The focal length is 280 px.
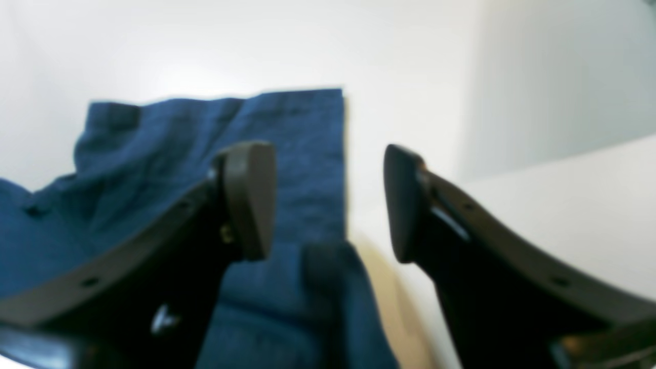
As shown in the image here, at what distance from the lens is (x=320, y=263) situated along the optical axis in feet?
0.511

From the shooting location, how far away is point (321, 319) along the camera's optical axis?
0.459 feet

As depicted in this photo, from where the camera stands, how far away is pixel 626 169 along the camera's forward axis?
0.528 feet

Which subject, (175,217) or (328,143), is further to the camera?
(328,143)

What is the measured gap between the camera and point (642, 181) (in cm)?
15.8

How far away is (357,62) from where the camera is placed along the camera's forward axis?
192mm

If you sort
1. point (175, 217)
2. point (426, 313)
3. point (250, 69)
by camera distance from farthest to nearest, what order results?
point (250, 69), point (426, 313), point (175, 217)

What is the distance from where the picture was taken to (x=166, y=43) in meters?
0.207

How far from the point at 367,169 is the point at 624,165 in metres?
0.150

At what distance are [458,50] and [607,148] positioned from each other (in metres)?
0.107

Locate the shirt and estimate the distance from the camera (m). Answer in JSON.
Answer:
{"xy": [287, 149], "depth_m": 0.178}

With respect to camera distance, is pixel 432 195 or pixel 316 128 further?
pixel 316 128

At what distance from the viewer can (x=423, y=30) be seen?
197 millimetres

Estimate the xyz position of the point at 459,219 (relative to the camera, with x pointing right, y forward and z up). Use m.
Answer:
(0.033, 0.071, -0.009)

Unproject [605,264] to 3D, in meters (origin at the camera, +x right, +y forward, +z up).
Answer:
(0.148, 0.148, -0.043)

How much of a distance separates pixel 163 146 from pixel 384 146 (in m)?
0.144

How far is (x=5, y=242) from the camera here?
0.561 ft

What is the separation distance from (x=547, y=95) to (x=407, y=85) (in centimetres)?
8.8
